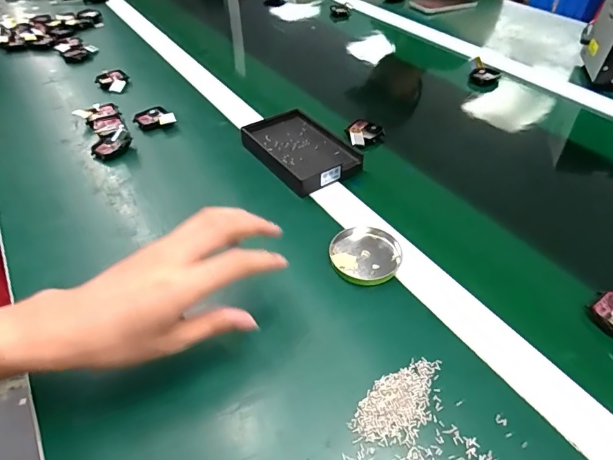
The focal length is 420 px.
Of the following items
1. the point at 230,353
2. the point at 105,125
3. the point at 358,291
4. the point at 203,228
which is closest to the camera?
the point at 203,228

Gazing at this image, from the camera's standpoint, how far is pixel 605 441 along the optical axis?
27.7cm

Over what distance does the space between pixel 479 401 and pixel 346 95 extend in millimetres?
1296

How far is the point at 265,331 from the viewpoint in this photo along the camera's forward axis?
1.134 feet

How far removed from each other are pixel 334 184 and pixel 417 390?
247 millimetres

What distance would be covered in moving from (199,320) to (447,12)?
35.89 inches

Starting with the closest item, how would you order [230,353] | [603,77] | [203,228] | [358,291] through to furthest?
[203,228]
[230,353]
[358,291]
[603,77]

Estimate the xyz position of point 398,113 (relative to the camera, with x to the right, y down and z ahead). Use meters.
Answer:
(0.327, -0.413, 1.485)

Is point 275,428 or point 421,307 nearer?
point 275,428

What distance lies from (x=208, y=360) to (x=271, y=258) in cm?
10.2

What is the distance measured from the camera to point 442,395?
0.991ft

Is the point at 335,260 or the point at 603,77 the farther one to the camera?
the point at 603,77

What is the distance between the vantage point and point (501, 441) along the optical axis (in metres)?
0.28

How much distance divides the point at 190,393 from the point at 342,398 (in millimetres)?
114

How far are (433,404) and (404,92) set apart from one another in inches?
51.04

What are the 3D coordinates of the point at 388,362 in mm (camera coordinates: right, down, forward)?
(62, 101, 319)

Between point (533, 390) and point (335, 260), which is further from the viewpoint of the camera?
point (335, 260)

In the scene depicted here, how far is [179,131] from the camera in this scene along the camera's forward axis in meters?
0.56

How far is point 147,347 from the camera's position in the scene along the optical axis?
27.0cm

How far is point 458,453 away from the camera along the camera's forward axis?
0.28 metres

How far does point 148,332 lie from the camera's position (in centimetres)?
26.6

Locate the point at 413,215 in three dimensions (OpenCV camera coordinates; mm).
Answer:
(133, -18, 518)

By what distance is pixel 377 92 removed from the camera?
143.9 cm
